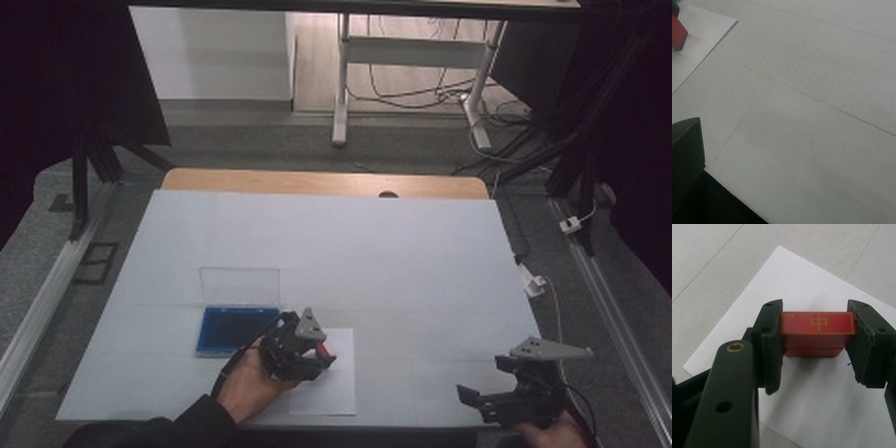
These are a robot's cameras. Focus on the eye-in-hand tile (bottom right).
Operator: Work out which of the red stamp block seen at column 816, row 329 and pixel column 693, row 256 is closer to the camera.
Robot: red stamp block seen at column 816, row 329
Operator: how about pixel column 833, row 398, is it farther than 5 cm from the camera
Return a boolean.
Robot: True
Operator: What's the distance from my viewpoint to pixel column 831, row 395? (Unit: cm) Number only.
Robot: 11.8
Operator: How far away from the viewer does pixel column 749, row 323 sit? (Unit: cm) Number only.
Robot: 13.5
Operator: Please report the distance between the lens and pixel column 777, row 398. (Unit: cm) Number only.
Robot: 12.0
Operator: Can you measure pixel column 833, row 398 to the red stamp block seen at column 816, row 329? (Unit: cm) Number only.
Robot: 4.8
